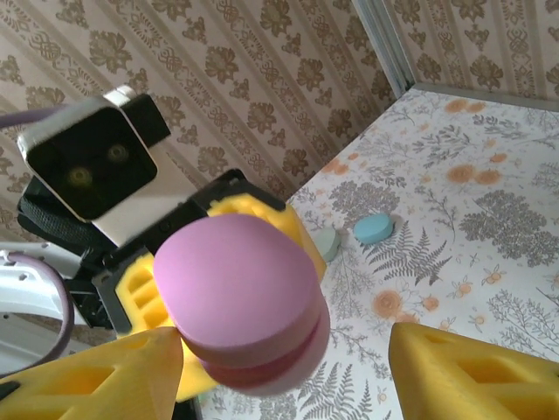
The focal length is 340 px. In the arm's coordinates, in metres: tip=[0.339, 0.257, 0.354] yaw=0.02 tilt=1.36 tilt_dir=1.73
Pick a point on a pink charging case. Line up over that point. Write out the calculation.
Pink charging case: at (239, 288)
Spot straight below the gripper: (286, 339)
Gap right in the picture ≈ -0.003 m
Gap up in the picture ≈ 0.007 m
Picture right, in the arm's axes = (cos(yaw), sin(yaw)) = (cos(0.02), sin(0.02)) = (1.000, 0.020)
Picture up, in the arm's axes = (-sin(yaw), cos(yaw)) = (-0.020, 1.000)
Move = gap right * picture right + gap up * picture up = -0.003 * (1.000, 0.020) + 0.007 * (-0.020, 1.000) = (-0.003, 0.007) m
Target = tip + move = (0.339, 0.257) + (-0.003, 0.007) = (0.336, 0.264) m
Length of the move = sqrt((-0.003)^2 + 0.007^2) = 0.008 m
Lined up to begin with (within 0.02 m)? 0.008 < 0.02, so yes
